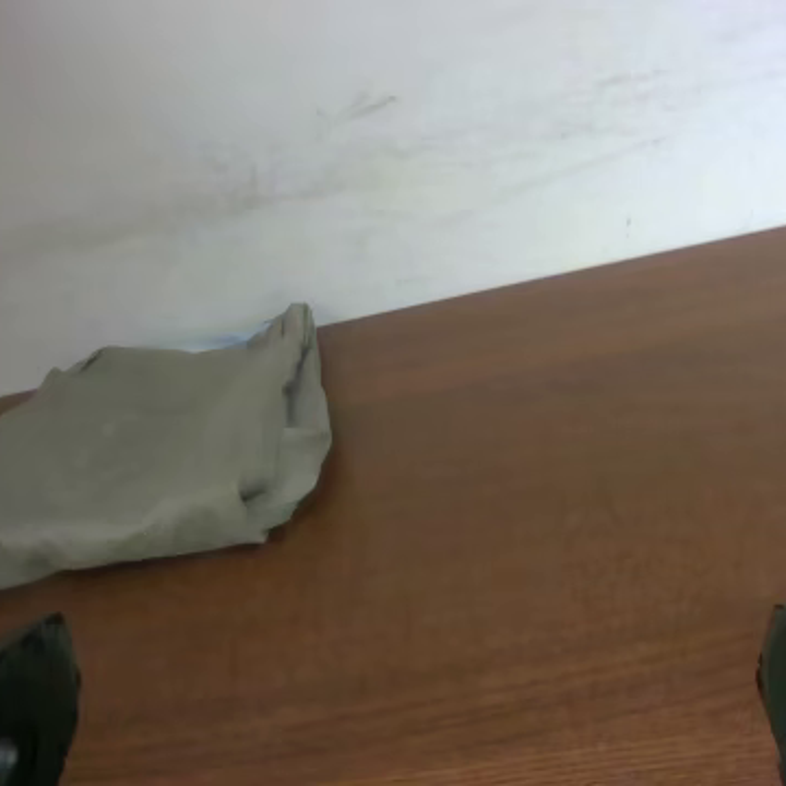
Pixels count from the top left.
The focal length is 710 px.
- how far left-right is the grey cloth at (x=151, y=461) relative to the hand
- 178 millimetres to the left.
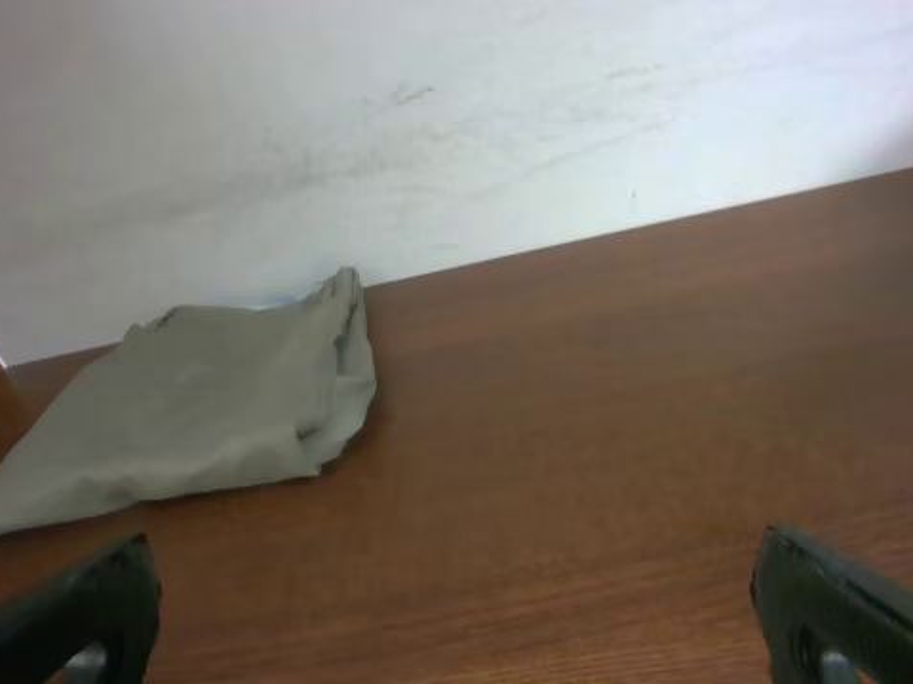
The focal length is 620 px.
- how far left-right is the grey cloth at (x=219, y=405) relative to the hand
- 180 millimetres to the left.
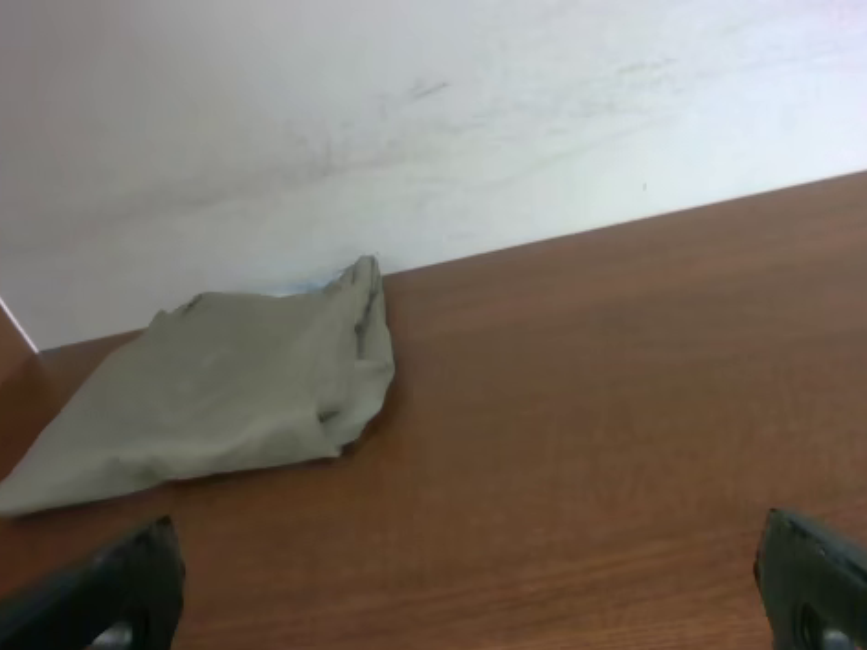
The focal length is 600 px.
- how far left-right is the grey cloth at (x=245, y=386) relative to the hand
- 180 millimetres to the left.
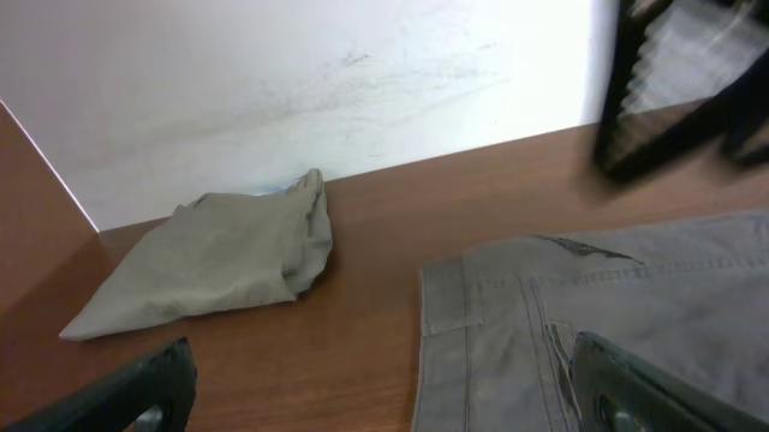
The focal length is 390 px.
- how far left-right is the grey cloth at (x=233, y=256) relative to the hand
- 180 millimetres to the left.
